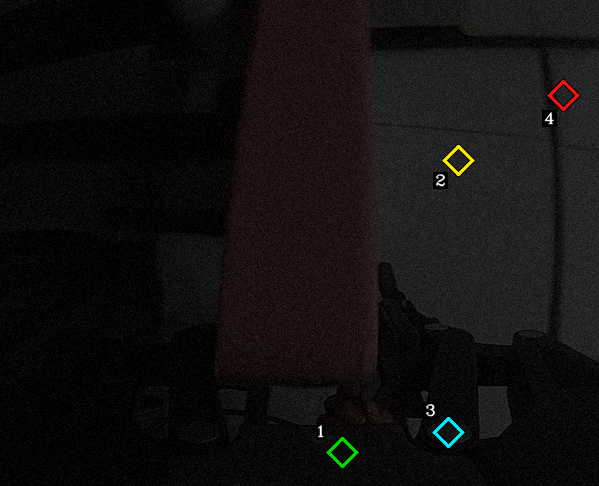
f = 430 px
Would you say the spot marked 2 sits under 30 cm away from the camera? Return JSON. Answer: {"estimate": false}
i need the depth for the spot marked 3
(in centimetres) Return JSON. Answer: {"estimate_cm": 6.2}
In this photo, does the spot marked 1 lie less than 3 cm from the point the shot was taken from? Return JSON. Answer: {"estimate": false}
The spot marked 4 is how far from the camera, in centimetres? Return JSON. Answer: {"estimate_cm": 60.8}
